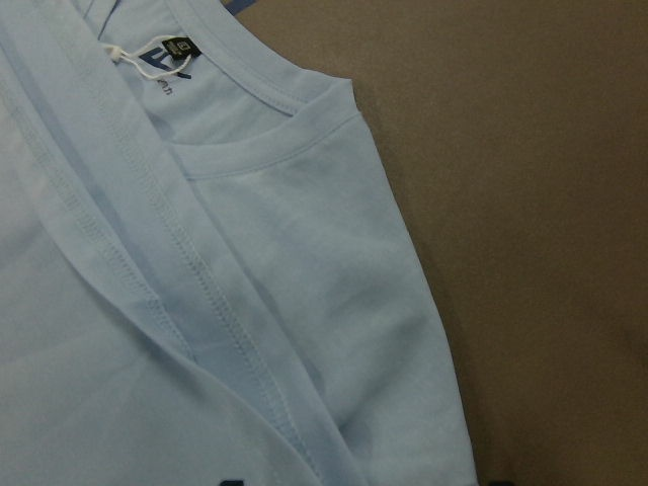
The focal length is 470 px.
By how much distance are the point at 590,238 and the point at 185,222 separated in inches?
6.48

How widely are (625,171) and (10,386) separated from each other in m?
0.27

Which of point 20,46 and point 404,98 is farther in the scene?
point 20,46

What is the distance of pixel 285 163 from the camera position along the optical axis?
8.21 inches

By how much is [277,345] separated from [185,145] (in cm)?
10.8

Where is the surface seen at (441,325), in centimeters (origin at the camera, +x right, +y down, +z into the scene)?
(4.3, 3.1, 17.2)

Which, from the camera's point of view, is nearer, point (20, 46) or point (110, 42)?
point (110, 42)

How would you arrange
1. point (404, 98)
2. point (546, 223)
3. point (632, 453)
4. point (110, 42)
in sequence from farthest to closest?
point (110, 42) → point (404, 98) → point (546, 223) → point (632, 453)

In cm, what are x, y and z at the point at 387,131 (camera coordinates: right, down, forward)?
(2.7, -4.8, 20.5)

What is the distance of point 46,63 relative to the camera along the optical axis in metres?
0.26

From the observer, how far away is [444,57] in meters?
0.21

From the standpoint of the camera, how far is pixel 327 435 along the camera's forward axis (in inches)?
6.59

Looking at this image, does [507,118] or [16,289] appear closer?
[507,118]

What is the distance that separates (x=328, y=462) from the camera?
16.5cm

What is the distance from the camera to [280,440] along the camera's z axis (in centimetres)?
17.0

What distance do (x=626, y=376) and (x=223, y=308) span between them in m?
0.15

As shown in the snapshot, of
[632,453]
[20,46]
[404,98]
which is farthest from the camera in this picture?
[20,46]

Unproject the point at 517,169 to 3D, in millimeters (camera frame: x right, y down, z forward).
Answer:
(77, -29, 186)

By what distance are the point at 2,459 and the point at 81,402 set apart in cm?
4.1

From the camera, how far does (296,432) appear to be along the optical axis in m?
0.17

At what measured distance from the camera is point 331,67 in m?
0.22

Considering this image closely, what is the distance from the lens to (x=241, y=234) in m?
0.20

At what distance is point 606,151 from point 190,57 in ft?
0.65
